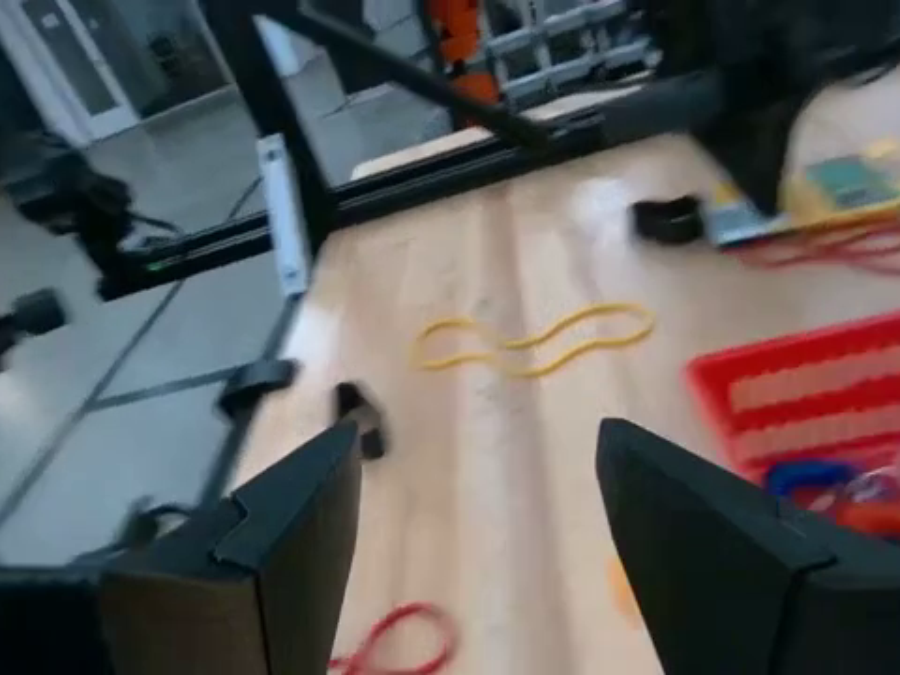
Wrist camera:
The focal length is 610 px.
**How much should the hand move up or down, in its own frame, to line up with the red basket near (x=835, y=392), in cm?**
down 4.3 cm

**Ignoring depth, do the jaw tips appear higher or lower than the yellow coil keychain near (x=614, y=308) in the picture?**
lower

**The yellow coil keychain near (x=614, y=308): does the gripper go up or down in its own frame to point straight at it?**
down

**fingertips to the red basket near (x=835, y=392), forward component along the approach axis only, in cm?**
approximately 11.1 cm

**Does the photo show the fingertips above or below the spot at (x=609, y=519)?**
above

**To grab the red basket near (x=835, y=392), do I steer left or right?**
right

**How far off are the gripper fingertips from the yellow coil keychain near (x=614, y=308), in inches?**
approximately 11.0 in

